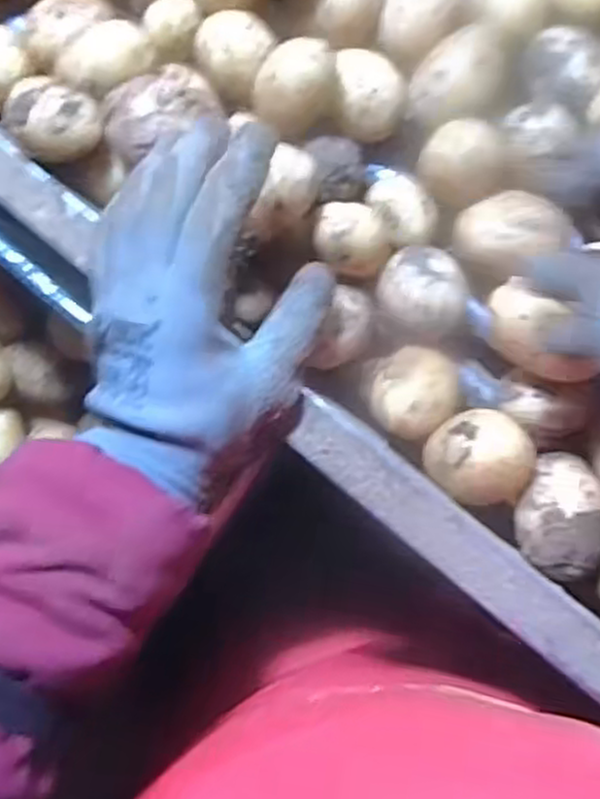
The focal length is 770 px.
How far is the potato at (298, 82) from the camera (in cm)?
38.6
